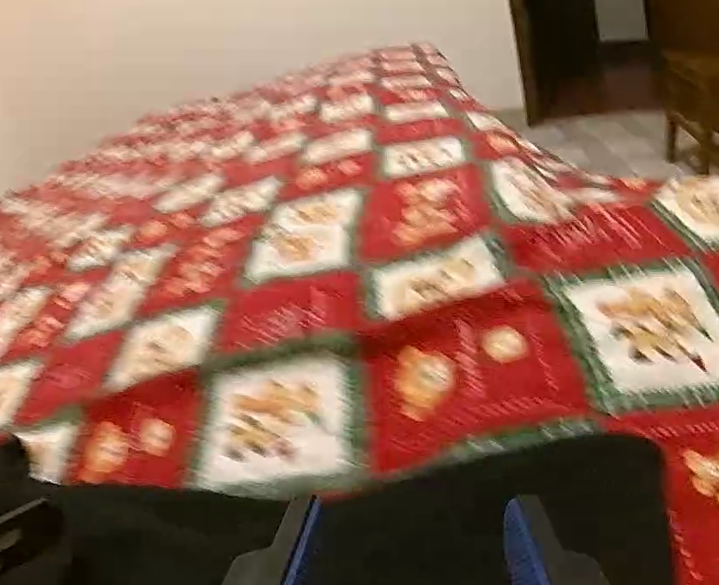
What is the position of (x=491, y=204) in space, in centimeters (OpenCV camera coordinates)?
(9.5, -6.6, 37.9)

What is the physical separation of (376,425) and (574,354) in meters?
0.092

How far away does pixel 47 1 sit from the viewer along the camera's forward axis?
72.78 inches

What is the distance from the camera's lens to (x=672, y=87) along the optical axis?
1.570m

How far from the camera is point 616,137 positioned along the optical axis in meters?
2.117

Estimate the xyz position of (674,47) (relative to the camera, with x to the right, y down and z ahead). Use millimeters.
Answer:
(1452, -1245, 2060)

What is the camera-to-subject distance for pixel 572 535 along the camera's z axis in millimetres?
119

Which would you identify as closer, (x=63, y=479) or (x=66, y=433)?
(x=63, y=479)

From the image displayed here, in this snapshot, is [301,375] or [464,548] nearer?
[464,548]

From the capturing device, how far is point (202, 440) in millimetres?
260

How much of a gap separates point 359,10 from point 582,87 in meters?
1.626

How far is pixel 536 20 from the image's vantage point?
3.246 m

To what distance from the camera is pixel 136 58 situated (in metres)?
2.059

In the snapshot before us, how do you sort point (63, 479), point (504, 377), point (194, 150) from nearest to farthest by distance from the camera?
point (504, 377) → point (63, 479) → point (194, 150)

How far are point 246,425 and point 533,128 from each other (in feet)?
8.088

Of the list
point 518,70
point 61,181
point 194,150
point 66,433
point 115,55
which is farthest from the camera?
point 518,70

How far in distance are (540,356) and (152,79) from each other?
92.60 inches

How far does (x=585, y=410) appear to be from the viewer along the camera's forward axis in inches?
7.37

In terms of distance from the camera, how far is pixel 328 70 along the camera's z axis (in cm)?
113.9

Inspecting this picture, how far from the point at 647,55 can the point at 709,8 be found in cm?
201.2

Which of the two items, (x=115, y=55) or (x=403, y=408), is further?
(x=115, y=55)

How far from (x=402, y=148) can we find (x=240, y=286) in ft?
0.844

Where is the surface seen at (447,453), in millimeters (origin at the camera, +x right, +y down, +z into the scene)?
(33, 61, 193)
